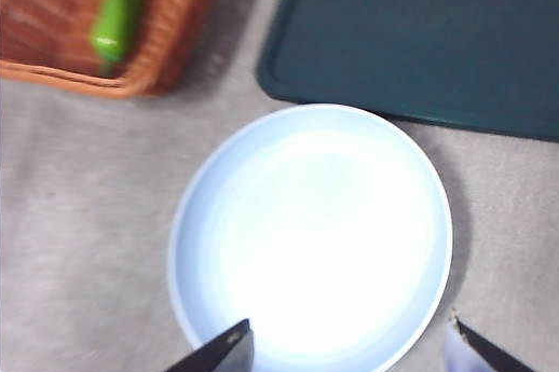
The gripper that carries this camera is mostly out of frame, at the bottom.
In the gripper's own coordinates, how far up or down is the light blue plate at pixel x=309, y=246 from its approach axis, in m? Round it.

down 0.06 meters

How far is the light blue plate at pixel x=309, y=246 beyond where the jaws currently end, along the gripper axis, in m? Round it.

0.21 meters

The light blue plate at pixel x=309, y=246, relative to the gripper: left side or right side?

left

